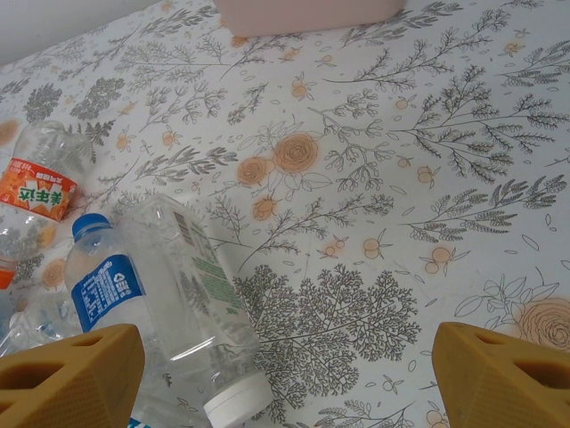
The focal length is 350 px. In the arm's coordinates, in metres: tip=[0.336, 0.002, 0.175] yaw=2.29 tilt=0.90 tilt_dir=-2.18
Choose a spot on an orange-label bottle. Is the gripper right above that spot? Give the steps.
Orange-label bottle: at (32, 187)
Going straight down, the gripper lands at: (358, 354)
Offset right in the image ≈ -0.269 m
Offset up in the image ≈ 0.140 m
Image right, in the arm's axes = (cos(yaw), sin(yaw)) = (cos(2.29), sin(2.29)) = (-0.659, 0.752)
Image up, in the arm's axes = (-sin(yaw), cos(yaw)) = (-0.752, -0.659)
Move = offset right × image right + offset up × image up = -0.269 × (-0.659, 0.752) + 0.140 × (-0.752, -0.659) = (0.072, -0.295) m
Target = tip + move = (0.336, 0.002) + (0.072, -0.295) = (0.408, -0.293) m
Distance to move = √(0.072² + (-0.295)²) = 0.304 m
Lined up (within 0.02 m)? 0.304 ≥ 0.02, so no
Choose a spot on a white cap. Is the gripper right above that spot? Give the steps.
White cap: at (240, 401)
Going straight down, the gripper lands at: (358, 354)
Offset right in the image ≈ -0.064 m
Offset up in the image ≈ -0.025 m
Image right, in the arm's axes = (cos(yaw), sin(yaw)) = (cos(2.29), sin(2.29)) = (-0.659, 0.752)
Image up, in the arm's axes = (-sin(yaw), cos(yaw)) = (-0.752, -0.659)
Move = offset right × image right + offset up × image up = -0.064 × (-0.659, 0.752) + (-0.025) × (-0.752, -0.659) = (0.061, -0.032) m
Target = tip + move = (0.336, 0.002) + (0.061, -0.032) = (0.397, -0.030) m
Distance to move = √(0.061² + (-0.032)²) = 0.069 m
Lined up (within 0.02 m)? 0.069 ≥ 0.02, so no
